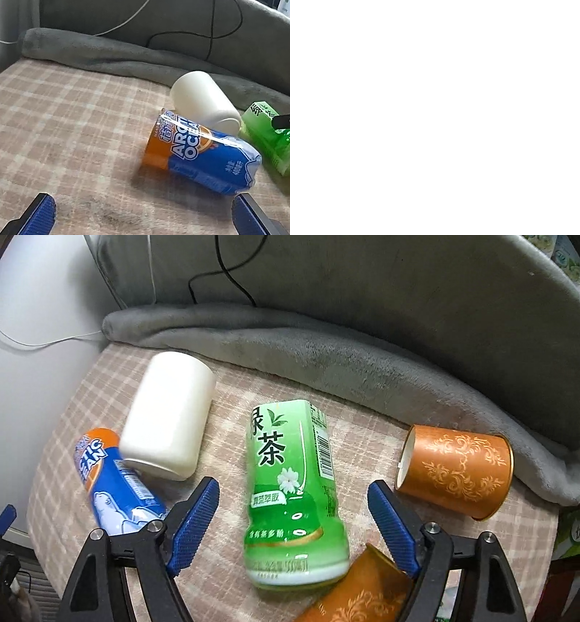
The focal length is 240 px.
closest to lens, the white cup at [204, 102] or the spot at pixel [251, 79]: the white cup at [204, 102]
point-to-point distance the white cup at [204, 102]–the green bottle at [275, 140]: 4.9 in
the green bottle at [275, 140] camera range: 12.0 in
closer to camera (the spot at pixel [227, 151] vs the spot at pixel [242, 3]): the spot at pixel [227, 151]
distance camera to the spot at pixel [153, 0]: 14.8 in
the spot at pixel [205, 206] depth estimate: 9.4 in
the spot at pixel [251, 79] to the spot at pixel [118, 222] dist: 15.1 in
lens-to-spot at pixel [90, 185] distance: 8.9 in
